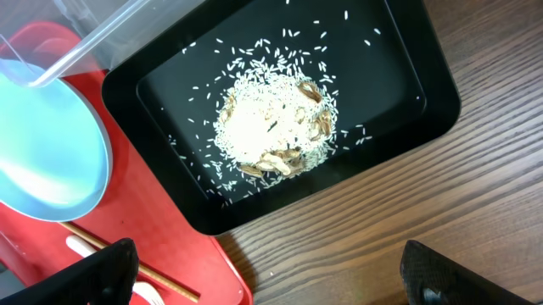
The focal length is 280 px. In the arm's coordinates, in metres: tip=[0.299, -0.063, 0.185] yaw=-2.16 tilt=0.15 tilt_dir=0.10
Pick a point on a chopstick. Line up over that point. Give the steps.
Chopstick: at (66, 224)
Where the gripper would land: (287, 129)
Gap right in the picture ~ -0.280 m
Gap up in the picture ~ -0.137 m
Picture right, in the arm's axes = (cos(yaw), sin(yaw)) = (cos(-2.16), sin(-2.16)) = (-0.556, -0.831)
Picture up, in the arm's axes = (-sin(yaw), cos(yaw)) = (0.831, -0.556)
Move = gap right * picture right + gap up * picture up = -0.280 * (-0.556, -0.831) + (-0.137) * (0.831, -0.556) = (0.042, 0.309) m
Target = tip + move = (0.299, -0.063) + (0.042, 0.309) = (0.341, 0.246) m
Distance to move = sqrt(0.042**2 + 0.309**2) = 0.312 m
Lined up before the move (within 0.02 m)? 0.312 >= 0.02, so no
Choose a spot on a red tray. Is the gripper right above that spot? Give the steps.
Red tray: at (137, 214)
Where the gripper would land: (287, 129)
Gap right in the picture ~ -0.182 m
Gap up in the picture ~ -0.115 m
Picture right, in the arm's axes = (cos(yaw), sin(yaw)) = (cos(-2.16), sin(-2.16)) = (-0.556, -0.831)
Picture up, in the arm's axes = (-sin(yaw), cos(yaw)) = (0.831, -0.556)
Move = gap right * picture right + gap up * picture up = -0.182 * (-0.556, -0.831) + (-0.115) * (0.831, -0.556) = (0.006, 0.215) m
Target = tip + move = (0.299, -0.063) + (0.006, 0.215) = (0.305, 0.152) m
Distance to move = sqrt(0.006**2 + 0.215**2) = 0.215 m
Lined up (within 0.02 m)? 0.215 >= 0.02, so no
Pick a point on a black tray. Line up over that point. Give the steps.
Black tray: at (399, 97)
Where the gripper would land: (287, 129)
Gap right in the picture ~ 0.103 m
Gap up in the picture ~ 0.031 m
Picture right, in the arm's axes = (cos(yaw), sin(yaw)) = (cos(-2.16), sin(-2.16)) = (-0.556, -0.831)
Picture up, in the arm's axes = (-sin(yaw), cos(yaw)) = (0.831, -0.556)
Move = gap right * picture right + gap up * picture up = 0.103 * (-0.556, -0.831) + 0.031 * (0.831, -0.556) = (-0.032, -0.103) m
Target = tip + move = (0.299, -0.063) + (-0.032, -0.103) = (0.267, -0.166) m
Distance to move = sqrt((-0.032)**2 + (-0.103)**2) = 0.108 m
Lined up before the move (within 0.02 m)? 0.108 >= 0.02, so no
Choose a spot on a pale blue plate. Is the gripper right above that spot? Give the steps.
Pale blue plate: at (55, 147)
Where the gripper would land: (287, 129)
Gap right in the picture ~ -0.266 m
Gap up in the picture ~ -0.032 m
Picture right, in the arm's axes = (cos(yaw), sin(yaw)) = (cos(-2.16), sin(-2.16)) = (-0.556, -0.831)
Picture up, in the arm's axes = (-sin(yaw), cos(yaw)) = (0.831, -0.556)
Move = gap right * picture right + gap up * picture up = -0.266 * (-0.556, -0.831) + (-0.032) * (0.831, -0.556) = (0.121, 0.239) m
Target = tip + move = (0.299, -0.063) + (0.121, 0.239) = (0.420, 0.176) m
Distance to move = sqrt(0.121**2 + 0.239**2) = 0.268 m
Lined up (within 0.02 m)? 0.268 >= 0.02, so no
